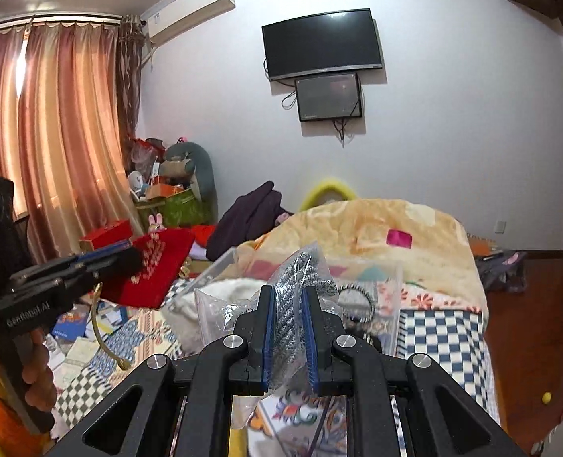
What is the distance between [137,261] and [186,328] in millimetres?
134

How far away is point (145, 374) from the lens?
5.7cm

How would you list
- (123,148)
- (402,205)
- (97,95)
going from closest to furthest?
(402,205) → (97,95) → (123,148)

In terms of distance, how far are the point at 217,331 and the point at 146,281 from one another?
68 millimetres

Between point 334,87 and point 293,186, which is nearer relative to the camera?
point 334,87

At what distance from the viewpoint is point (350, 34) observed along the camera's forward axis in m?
1.108

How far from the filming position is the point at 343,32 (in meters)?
1.117

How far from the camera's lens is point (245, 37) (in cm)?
137.5

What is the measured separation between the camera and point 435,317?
26.7 centimetres

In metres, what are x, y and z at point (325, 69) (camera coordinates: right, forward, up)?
(0.265, 1.260, 0.966)

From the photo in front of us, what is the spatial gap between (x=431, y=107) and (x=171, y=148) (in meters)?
1.951

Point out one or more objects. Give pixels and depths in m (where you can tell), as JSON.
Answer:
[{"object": "clear box", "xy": [388, 289]}, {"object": "cluttered bed", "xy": [444, 321], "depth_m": 0.256}, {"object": "cream blanket", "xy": [372, 225], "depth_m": 0.781}]

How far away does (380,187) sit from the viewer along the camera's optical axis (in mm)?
1498

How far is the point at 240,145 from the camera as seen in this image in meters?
1.729

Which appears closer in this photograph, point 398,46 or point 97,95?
point 398,46

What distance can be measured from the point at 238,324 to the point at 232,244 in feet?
2.840

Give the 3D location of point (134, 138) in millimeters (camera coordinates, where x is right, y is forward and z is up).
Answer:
(-1300, 1796, 805)

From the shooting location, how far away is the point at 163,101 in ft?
5.869
